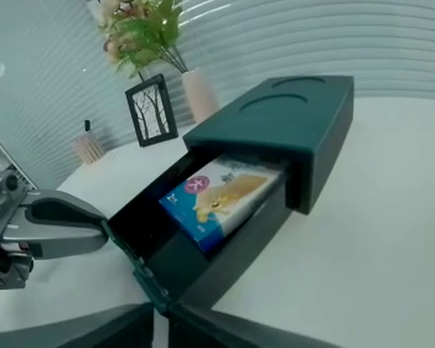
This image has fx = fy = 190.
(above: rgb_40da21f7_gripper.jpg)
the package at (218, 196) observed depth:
7.1 inches
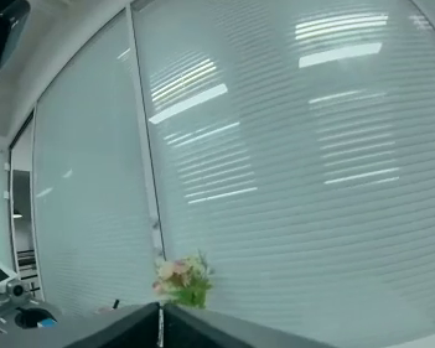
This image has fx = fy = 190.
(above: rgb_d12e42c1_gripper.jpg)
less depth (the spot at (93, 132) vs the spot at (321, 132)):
The spot at (321, 132)
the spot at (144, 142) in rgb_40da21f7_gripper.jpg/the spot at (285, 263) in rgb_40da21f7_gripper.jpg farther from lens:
The spot at (144, 142) in rgb_40da21f7_gripper.jpg
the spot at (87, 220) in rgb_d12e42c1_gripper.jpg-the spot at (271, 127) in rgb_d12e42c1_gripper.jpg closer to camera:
The spot at (271, 127) in rgb_d12e42c1_gripper.jpg
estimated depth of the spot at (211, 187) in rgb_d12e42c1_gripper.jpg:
21.6 inches
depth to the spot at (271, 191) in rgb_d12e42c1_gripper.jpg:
19.7 inches
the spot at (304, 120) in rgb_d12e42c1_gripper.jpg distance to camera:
19.8 inches
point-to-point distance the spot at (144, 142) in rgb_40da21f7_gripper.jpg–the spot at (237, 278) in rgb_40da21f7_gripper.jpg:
16.6 inches
